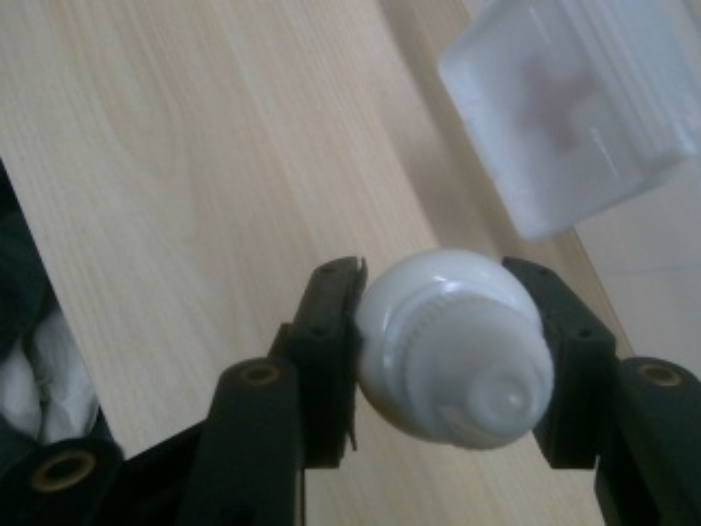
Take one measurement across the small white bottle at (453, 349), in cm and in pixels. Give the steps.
True span ≈ 3.0 cm
Edges: (362, 349), (548, 349)
Span in the image = 548 - 362 = 186 px
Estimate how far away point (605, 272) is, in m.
0.21
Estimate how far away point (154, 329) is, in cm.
20.4
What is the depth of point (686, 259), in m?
0.21
